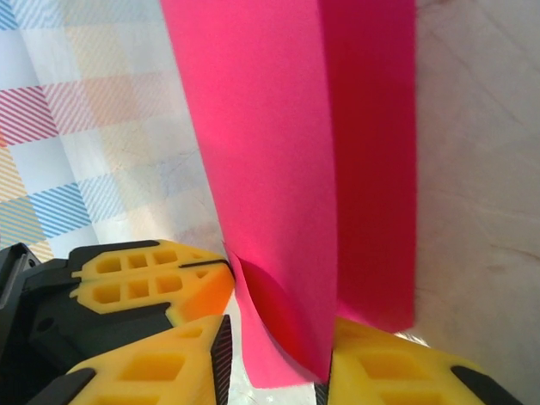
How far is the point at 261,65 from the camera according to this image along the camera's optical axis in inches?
3.43

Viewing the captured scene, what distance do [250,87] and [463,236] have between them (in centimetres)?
6.5

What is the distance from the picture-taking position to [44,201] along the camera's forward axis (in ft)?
1.949

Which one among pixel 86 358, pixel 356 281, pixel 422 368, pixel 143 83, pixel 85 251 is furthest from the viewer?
pixel 143 83

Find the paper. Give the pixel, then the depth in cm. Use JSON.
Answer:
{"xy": [278, 168], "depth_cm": 9.5}

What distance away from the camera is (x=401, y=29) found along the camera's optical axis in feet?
0.203

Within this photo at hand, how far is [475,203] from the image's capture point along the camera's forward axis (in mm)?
63

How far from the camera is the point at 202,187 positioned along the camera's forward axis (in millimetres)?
160

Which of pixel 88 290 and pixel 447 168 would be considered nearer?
pixel 447 168

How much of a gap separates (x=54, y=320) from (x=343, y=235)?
109 mm

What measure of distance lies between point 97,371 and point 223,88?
84 mm

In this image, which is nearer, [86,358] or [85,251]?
[86,358]

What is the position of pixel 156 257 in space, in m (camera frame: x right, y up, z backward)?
(-0.053, -0.026, -0.157)

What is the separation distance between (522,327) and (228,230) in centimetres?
10.4

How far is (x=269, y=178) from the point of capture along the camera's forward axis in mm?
100

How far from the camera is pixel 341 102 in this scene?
0.232 feet

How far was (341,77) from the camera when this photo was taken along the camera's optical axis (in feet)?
0.226

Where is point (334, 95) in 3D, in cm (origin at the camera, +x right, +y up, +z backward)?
(1.4, 2.2, -7.1)
